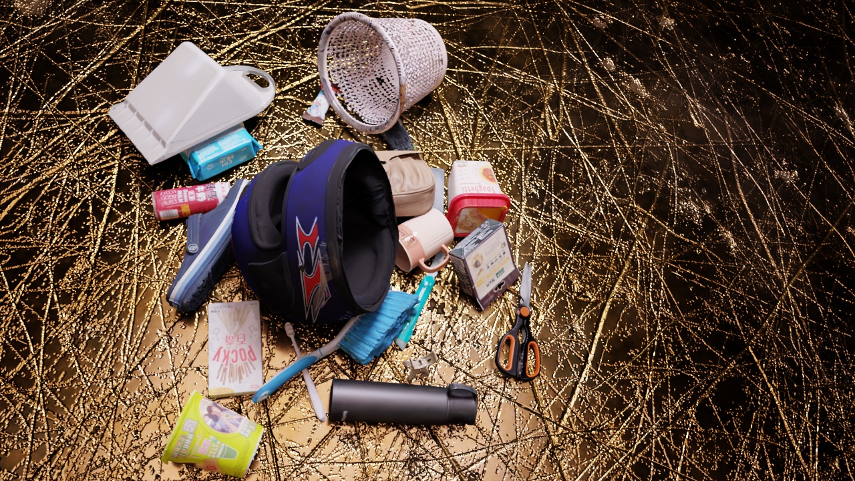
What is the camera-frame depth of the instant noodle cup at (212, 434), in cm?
93.1
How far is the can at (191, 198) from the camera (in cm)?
109.9
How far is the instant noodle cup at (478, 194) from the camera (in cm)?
119.0
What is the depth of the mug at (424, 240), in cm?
113.5
